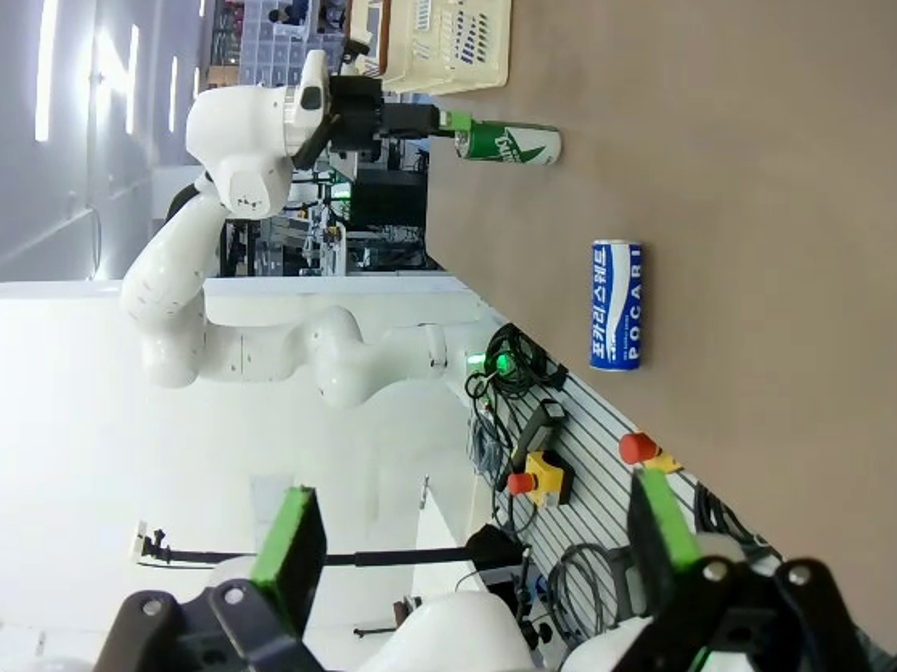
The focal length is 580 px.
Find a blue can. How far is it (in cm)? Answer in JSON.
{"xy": [618, 261], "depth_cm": 56.2}
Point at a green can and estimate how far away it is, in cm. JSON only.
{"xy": [536, 145], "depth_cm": 72.5}
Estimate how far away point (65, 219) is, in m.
3.201
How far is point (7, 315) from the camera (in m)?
1.690
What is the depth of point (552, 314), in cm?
77.2
